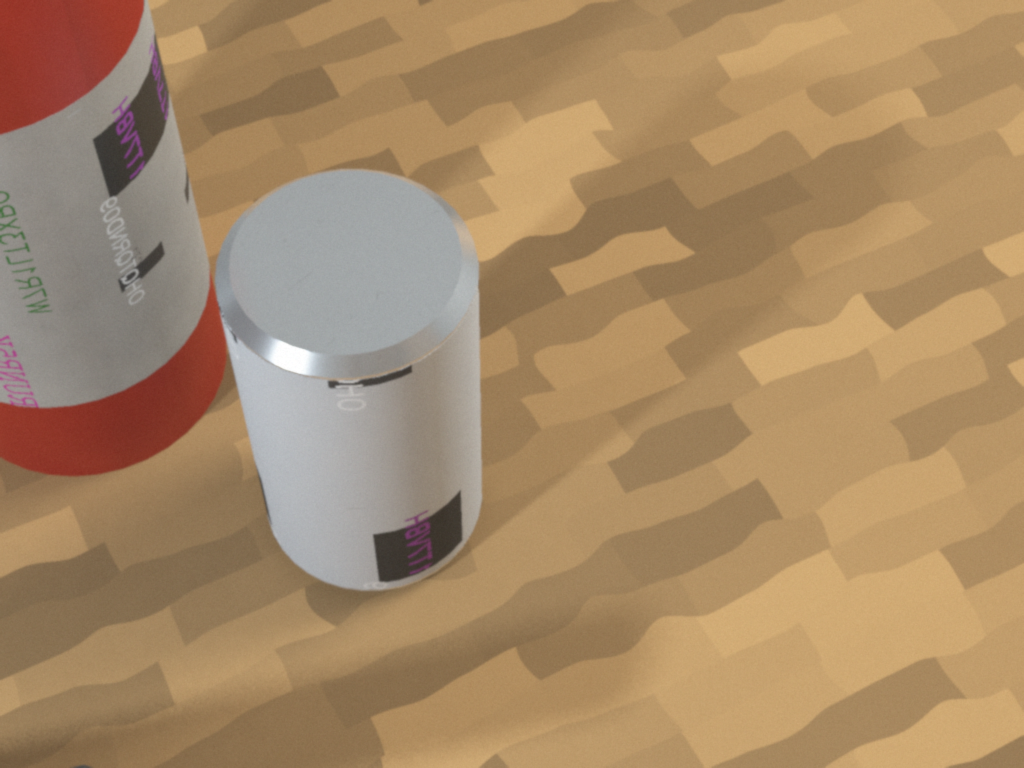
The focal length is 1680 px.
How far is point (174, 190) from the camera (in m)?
0.465
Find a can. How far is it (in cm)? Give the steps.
Position in the image: (358, 372)
Edges: (236, 381), (479, 378)
Span in pixels = sqrt((479 - 236)**2 + (381 - 378)**2) = 243 px
Actual span ~ 6.4 cm
Depth = focal length * actual span / span in pixels = 1680 * 6.4 / 243 = 44.2 cm
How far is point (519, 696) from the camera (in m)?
0.486
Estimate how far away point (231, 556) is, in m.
0.510
